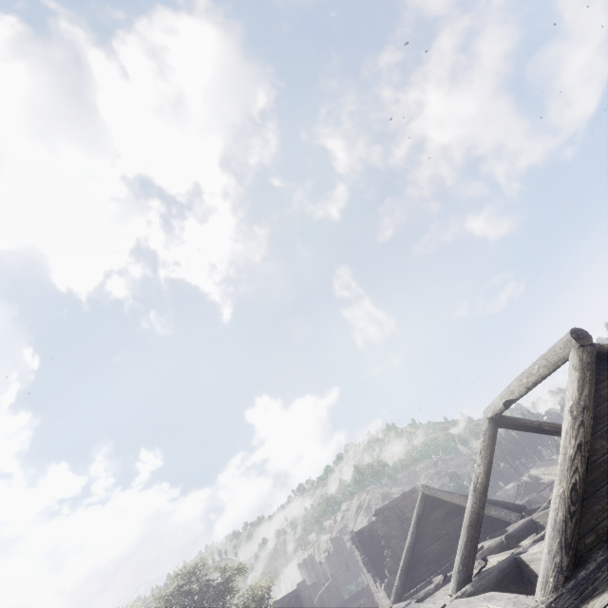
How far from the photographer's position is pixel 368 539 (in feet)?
89.3

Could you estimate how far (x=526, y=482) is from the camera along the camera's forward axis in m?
78.7

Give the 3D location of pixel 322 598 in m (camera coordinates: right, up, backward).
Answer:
(4.54, -72.23, -74.44)

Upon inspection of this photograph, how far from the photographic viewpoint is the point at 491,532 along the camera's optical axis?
1571cm

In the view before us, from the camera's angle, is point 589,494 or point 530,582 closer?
point 589,494

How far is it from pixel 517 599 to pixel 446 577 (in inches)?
340

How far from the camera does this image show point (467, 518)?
8.57 metres

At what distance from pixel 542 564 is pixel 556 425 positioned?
24.9 feet

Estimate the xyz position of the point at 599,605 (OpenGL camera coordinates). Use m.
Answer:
(3.72, -3.79, -3.82)

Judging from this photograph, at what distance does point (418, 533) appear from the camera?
15.8m

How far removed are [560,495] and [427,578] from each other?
14.0 m

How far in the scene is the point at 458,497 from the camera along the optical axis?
15.6 m

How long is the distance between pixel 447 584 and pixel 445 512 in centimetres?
699

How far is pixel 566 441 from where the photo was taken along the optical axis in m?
5.54

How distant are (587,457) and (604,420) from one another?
1.06m

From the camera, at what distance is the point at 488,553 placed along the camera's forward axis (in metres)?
11.6

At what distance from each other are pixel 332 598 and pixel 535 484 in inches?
2311

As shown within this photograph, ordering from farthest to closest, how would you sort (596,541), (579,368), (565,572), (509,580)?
(509,580) → (579,368) → (596,541) → (565,572)

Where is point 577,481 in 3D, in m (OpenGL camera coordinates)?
(4.51, -2.92, -5.02)

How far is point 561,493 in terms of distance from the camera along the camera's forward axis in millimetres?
4977

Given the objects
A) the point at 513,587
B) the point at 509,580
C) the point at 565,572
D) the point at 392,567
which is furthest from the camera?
the point at 392,567

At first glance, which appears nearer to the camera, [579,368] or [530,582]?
[579,368]

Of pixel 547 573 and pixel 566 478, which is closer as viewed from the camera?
pixel 547 573
